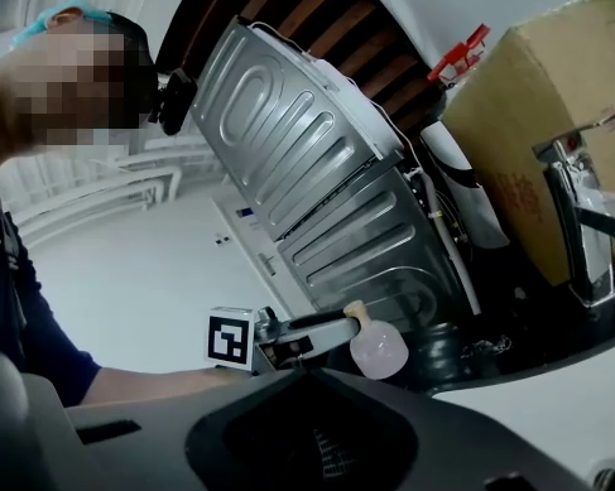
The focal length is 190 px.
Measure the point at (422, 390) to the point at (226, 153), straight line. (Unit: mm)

~887 mm

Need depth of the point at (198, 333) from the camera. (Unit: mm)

~1524 mm

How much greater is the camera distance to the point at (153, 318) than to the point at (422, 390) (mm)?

~1181 mm

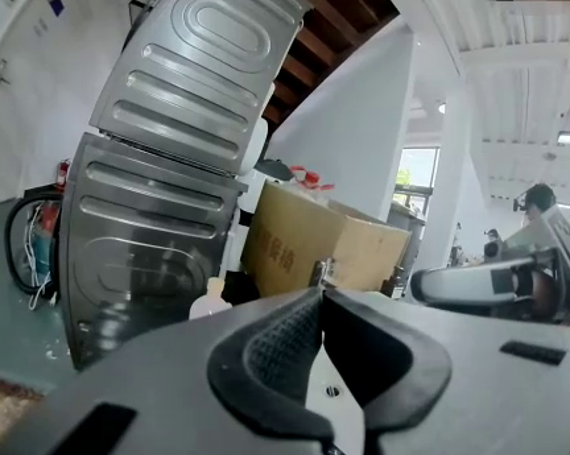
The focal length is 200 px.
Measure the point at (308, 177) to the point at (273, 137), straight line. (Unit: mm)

~1773 mm

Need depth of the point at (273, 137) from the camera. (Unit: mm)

~2331 mm

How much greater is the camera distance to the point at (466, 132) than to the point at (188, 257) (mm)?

~565 mm

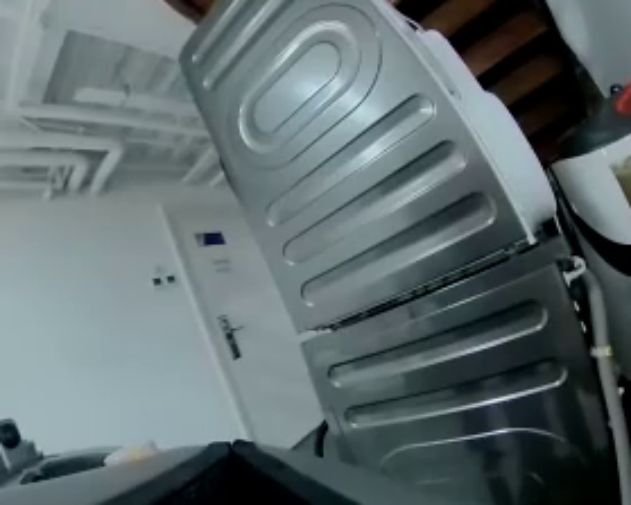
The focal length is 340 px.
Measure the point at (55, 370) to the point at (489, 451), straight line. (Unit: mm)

~1818 mm

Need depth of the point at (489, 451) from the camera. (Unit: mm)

~530 mm

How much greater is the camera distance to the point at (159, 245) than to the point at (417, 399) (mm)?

~1573 mm

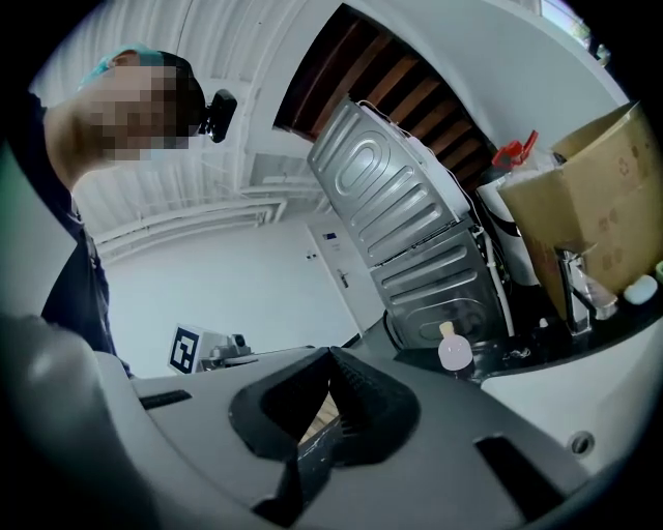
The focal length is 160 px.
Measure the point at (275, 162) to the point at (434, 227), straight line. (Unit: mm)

~1944 mm

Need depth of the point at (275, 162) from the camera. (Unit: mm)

~1648 mm

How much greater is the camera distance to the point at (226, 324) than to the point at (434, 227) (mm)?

~965 mm

